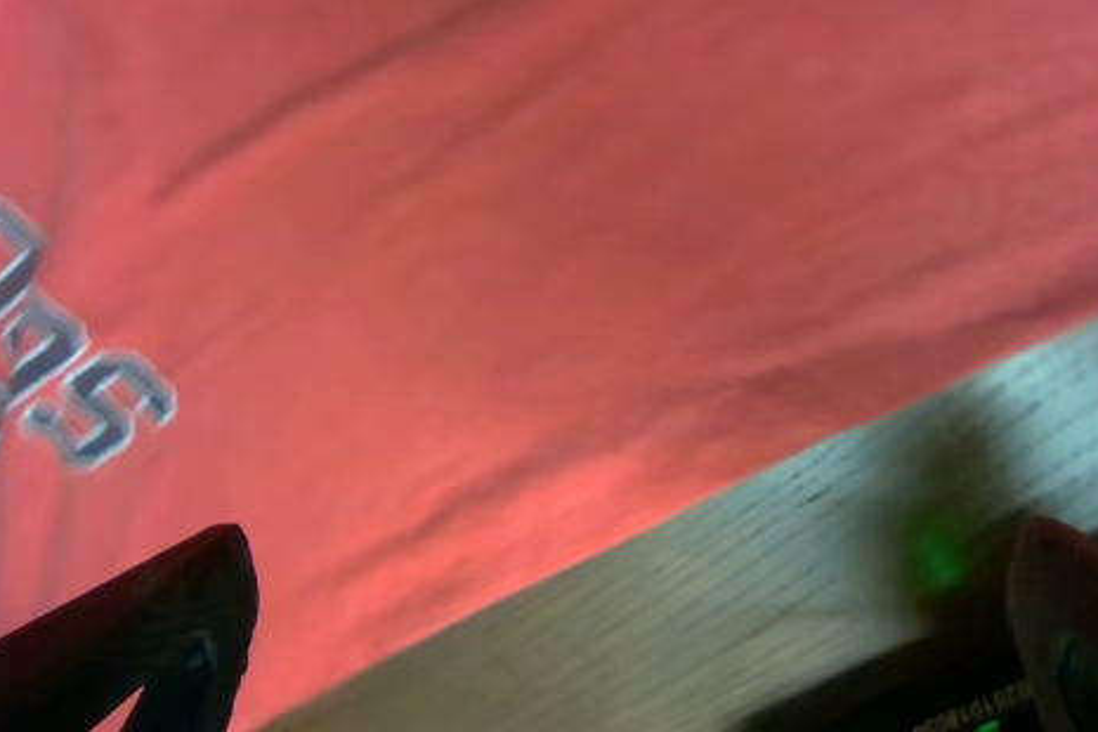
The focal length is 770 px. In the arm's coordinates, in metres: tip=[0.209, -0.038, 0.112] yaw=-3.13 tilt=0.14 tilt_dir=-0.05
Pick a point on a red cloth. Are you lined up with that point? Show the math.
Red cloth: pixel (541, 187)
Spot straight below the gripper: (695, 244)
Error right in the picture ~ -0.042 m
Error up in the picture ~ 0.014 m
Picture right, in the arm's axes = (cos(yaw), sin(yaw)) = (cos(-3.13), sin(-3.13)) = (-1.000, -0.012)
Picture up, in the arm's axes = (-sin(yaw), cos(yaw)) = (0.012, -1.000)
Move = error right * picture right + error up * picture up = -0.042 * (-1.000, -0.012) + 0.014 * (0.012, -1.000) = (0.042, -0.013) m
New position = tip + move = (0.209, -0.038) + (0.042, -0.013) = (0.251, -0.051) m
Length of the move = sqrt(0.042**2 + (-0.013)**2) = 0.044 m
Lined up (within 0.02 m)? 0.044 >= 0.02, so no
